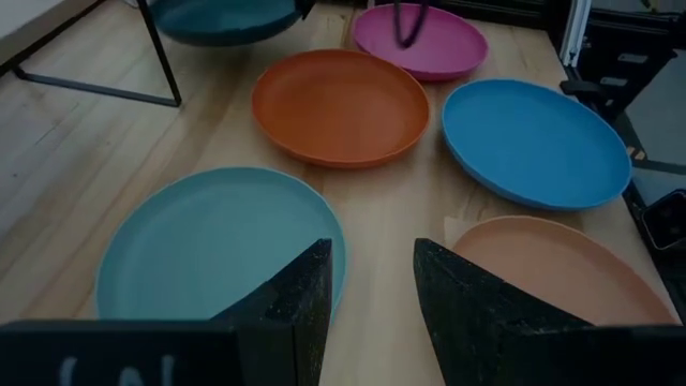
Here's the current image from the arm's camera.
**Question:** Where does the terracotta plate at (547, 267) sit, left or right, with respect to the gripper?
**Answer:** right

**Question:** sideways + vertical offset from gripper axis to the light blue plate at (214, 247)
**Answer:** left: 123 mm; down: 86 mm

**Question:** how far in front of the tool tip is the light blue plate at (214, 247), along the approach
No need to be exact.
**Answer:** 168 mm

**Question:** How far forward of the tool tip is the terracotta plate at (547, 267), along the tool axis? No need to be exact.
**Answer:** 179 mm

